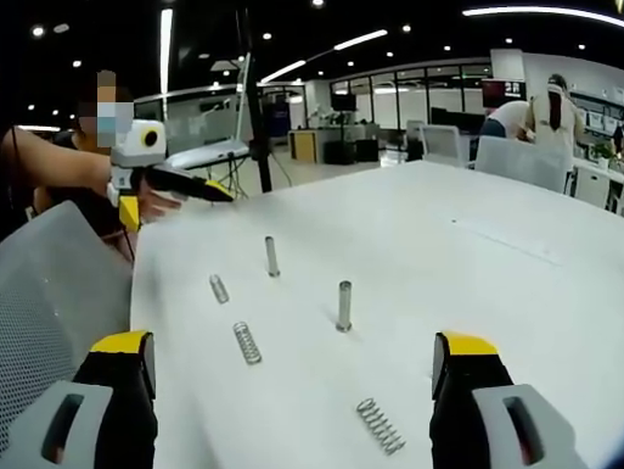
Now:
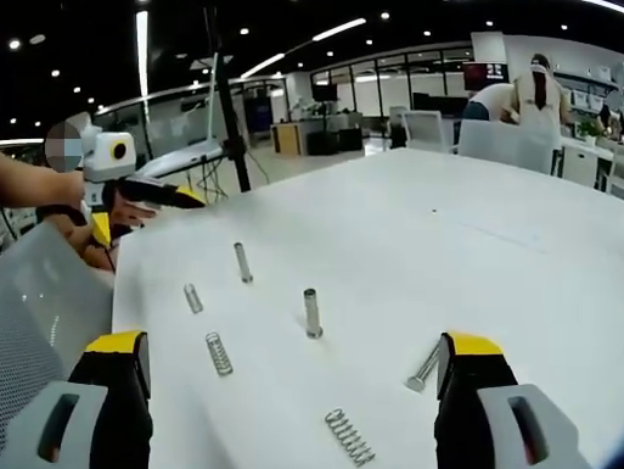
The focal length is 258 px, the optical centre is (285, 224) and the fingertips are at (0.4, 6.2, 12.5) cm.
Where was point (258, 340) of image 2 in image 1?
[287, 331]
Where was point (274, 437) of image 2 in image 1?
[303, 427]
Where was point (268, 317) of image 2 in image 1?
[296, 310]
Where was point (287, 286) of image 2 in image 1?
[316, 282]
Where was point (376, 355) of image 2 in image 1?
[403, 349]
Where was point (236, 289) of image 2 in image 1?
[263, 282]
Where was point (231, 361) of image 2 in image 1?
[260, 350]
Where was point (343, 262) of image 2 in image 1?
[369, 262]
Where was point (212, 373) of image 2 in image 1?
[240, 362]
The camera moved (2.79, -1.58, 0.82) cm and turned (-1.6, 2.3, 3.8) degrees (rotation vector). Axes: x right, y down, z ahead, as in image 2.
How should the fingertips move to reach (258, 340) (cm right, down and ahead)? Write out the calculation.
Match in image 1: (287, 331)
Lens distortion: too large to triangulate
Estimated depth ≈ 25.5 cm
Right of the camera ≈ -2.9 cm
Down from the camera ≈ 12.4 cm
Offset = (right, down, depth) − fingertips = (-2.9, 12.4, 25.5) − (0.4, 6.2, 12.5) = (-3.3, 6.2, 13.0) cm
Between the fingers? no
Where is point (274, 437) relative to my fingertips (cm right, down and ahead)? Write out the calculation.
Match in image 1: (303, 427)
Lens distortion: too large to triangulate
Estimated depth ≈ 15.0 cm
Right of the camera ≈ -0.9 cm
Down from the camera ≈ 16.7 cm
Offset = (right, down, depth) − fingertips = (-0.9, 16.7, 15.0) − (0.4, 6.2, 12.5) = (-1.3, 10.5, 2.5) cm
Between the fingers? no
